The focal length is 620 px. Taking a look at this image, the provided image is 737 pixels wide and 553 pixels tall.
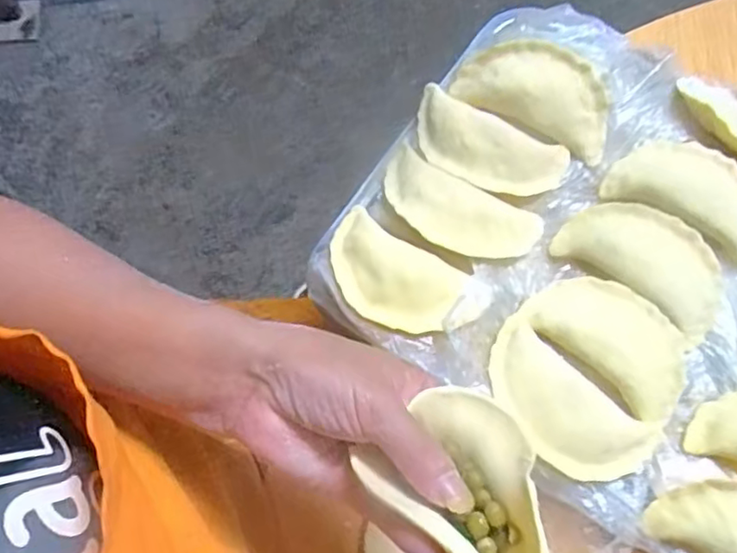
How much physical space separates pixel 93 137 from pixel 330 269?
3.578ft

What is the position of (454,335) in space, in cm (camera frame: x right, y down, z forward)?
(5.2, 3.6, 37.7)

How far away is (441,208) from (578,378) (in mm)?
135

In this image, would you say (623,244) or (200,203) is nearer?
(623,244)

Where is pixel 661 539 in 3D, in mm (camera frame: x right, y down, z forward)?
(166, 149, 348)

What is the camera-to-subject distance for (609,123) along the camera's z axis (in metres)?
0.422

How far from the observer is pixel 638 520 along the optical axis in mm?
355

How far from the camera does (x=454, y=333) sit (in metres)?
0.377

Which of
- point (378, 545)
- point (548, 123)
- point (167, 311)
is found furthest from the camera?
point (548, 123)

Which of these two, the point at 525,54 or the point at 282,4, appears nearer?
the point at 525,54

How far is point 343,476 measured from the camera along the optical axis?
283mm

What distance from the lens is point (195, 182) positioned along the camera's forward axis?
4.213 ft

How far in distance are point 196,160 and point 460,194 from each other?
3.306ft

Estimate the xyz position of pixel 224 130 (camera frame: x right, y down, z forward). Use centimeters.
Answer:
(-30.4, -30.7, 132.7)

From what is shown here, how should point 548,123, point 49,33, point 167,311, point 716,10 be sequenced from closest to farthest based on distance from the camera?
1. point 167,311
2. point 548,123
3. point 716,10
4. point 49,33

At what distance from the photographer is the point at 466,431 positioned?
280mm

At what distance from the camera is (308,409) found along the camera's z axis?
0.872ft

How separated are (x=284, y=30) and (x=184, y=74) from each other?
0.808 feet

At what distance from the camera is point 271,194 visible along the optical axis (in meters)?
1.273

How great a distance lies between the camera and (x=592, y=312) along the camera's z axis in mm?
380

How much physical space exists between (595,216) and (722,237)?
3.21 inches

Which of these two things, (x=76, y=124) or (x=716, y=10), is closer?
(x=716, y=10)

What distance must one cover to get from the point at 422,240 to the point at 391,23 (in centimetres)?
118.4
